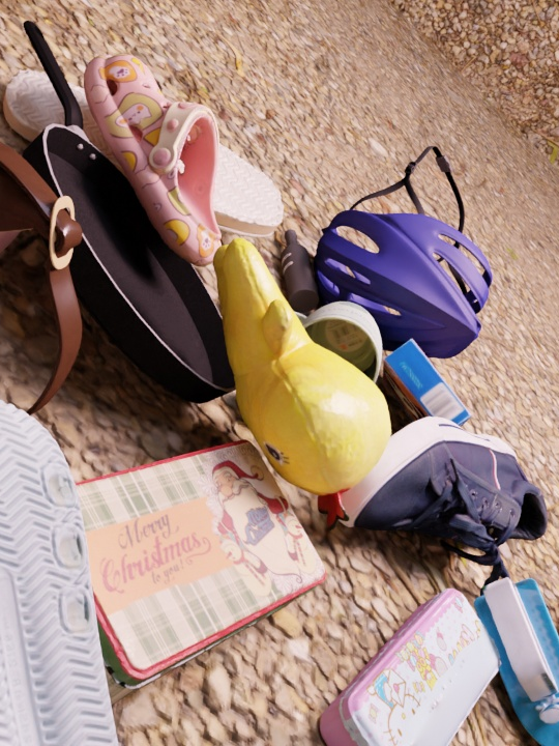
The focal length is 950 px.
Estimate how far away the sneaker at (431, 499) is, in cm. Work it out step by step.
Edges: (376, 465), (544, 532)
Real span across the view ≈ 15.2 cm
Span in pixels = √((544 - 376)² + (532 - 465)²) = 181 px
Depth = focal length · real span / span in pixels = 950 · 15.2 / 181 = 79.8 cm
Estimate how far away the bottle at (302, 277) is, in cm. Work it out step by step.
Edges: (288, 229), (306, 315)
Real span across the view ≈ 8.9 cm
Span in pixels = √((306 - 288)² + (315 - 229)²) = 88 px
Depth = focal length · real span / span in pixels = 950 · 8.9 / 88 = 96.1 cm
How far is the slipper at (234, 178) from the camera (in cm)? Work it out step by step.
Edges: (5, 87), (283, 215)
Real span across the view ≈ 27.5 cm
Span in pixels = √((283 - 5)² + (215 - 87)²) = 306 px
Depth = focal length · real span / span in pixels = 950 · 27.5 / 306 = 85.4 cm
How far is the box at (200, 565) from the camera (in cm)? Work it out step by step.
Edges: (102, 654), (309, 537)
Real span across the view ≈ 14.3 cm
Span in pixels = √((309 - 102)² + (654 - 537)²) = 238 px
Depth = focal length · real span / span in pixels = 950 · 14.3 / 238 = 57.1 cm
